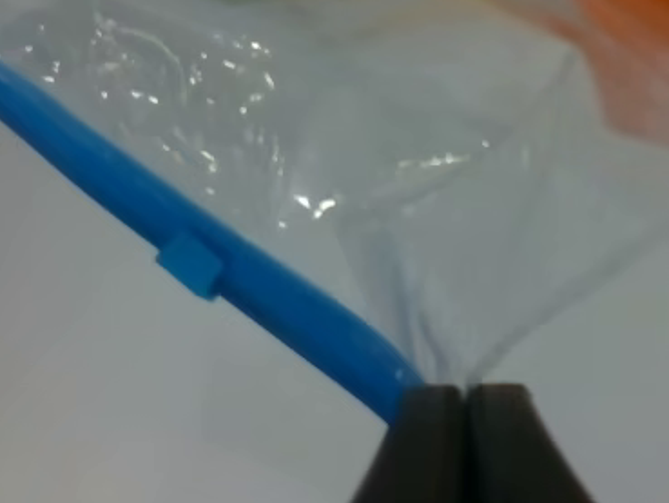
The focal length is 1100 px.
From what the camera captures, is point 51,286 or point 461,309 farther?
point 51,286

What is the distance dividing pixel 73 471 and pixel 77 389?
0.02 m

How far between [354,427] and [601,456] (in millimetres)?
61

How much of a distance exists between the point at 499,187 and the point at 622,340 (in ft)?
0.14

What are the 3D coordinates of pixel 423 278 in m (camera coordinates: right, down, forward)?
(0.020, 0.006, 0.251)

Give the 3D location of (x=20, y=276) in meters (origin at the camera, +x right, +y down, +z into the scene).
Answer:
(-0.090, 0.007, 0.332)

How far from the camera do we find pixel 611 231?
0.24 meters

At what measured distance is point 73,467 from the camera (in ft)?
1.00

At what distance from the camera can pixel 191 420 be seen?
293 millimetres

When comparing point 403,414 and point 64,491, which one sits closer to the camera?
point 403,414

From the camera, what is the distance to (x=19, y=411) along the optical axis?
32.0cm

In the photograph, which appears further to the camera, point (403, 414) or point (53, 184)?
point (53, 184)

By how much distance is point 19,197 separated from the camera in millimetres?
341

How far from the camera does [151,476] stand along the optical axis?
0.965ft

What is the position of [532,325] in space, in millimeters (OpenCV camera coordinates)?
(45, 17, 249)

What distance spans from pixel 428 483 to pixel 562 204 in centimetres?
16.0

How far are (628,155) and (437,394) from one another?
144 mm

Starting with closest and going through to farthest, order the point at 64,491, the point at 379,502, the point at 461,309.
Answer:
the point at 379,502, the point at 461,309, the point at 64,491

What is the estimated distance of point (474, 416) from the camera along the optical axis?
10.7cm

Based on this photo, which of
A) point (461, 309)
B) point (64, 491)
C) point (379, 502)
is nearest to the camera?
point (379, 502)

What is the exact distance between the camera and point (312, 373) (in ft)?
0.92

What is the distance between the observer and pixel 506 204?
248 millimetres

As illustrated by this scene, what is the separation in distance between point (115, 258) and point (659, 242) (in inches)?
6.06
